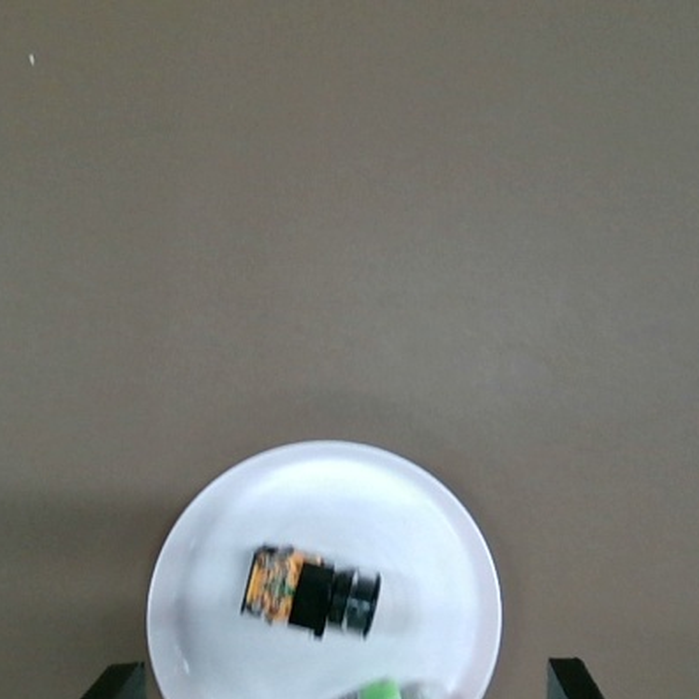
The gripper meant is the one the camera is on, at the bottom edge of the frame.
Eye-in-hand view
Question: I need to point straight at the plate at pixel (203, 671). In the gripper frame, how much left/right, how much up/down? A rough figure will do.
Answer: left by 3 in; down by 4 in

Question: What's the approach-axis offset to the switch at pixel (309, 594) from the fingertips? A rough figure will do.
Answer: 7 in

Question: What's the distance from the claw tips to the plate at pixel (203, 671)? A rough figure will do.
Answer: 9 in

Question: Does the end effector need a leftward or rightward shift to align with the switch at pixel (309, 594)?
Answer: left

